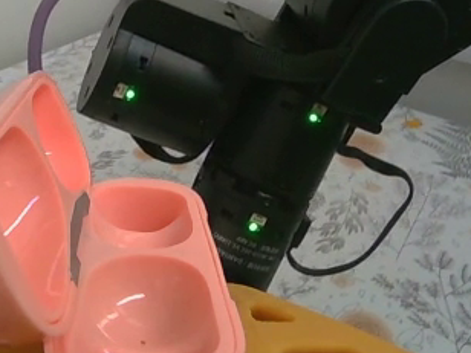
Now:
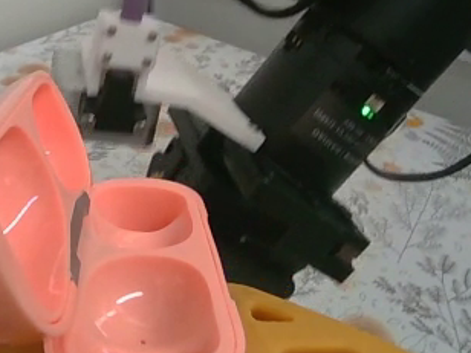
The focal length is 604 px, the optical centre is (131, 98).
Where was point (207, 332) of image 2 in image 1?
on the gripper
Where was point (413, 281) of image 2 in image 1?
[411, 278]
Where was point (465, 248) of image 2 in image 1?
[463, 244]
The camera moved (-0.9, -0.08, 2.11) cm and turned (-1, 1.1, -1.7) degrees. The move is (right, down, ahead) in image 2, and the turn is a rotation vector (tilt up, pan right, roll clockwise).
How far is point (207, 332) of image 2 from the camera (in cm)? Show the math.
In image 1: it moves with the camera, so can't triangulate
Depth ≈ 6.6 cm
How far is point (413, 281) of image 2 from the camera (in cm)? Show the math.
In image 1: (411, 278)
Lens distortion: small
Corrected for the turn = (411, 278) rotated by (1, -1.1, 1.7) degrees = (390, 273)
Parallax in x = 390 - 413 = -23 px
Pixels from centre = 390 - 131 = 259 px
Depth = (focal length · move right - pixels from centre · move ahead) / parallax = (604 · (-0.9) - 259 · 2.11) / (-23) = (-543.6 - 546.49) / (-23) = -1090.09 / (-23) = 47.4 cm
